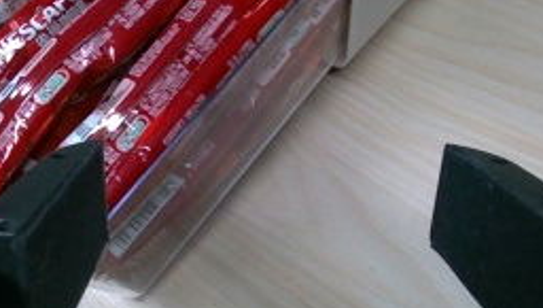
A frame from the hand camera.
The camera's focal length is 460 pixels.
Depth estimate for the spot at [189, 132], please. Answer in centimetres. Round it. Looks like 14 centimetres.
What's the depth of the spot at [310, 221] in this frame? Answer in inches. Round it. The depth is 8 inches.
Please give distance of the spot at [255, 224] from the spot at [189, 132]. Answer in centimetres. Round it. Roughly 7 centimetres.
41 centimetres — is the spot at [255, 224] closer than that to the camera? Yep.
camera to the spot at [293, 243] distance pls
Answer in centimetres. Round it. Somewhere near 19 centimetres.
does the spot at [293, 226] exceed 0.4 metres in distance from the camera Nope.
